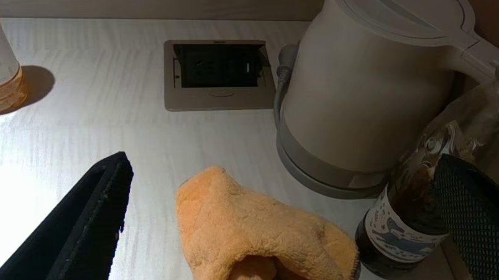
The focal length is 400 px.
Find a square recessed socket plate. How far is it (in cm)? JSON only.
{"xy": [217, 70], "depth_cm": 50.1}
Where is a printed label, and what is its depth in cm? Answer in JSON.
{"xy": [407, 245], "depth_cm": 32.0}
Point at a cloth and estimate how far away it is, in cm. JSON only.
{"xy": [253, 239], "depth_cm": 26.7}
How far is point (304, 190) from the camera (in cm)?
42.6
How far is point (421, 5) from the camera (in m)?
0.301
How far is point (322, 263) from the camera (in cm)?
29.6
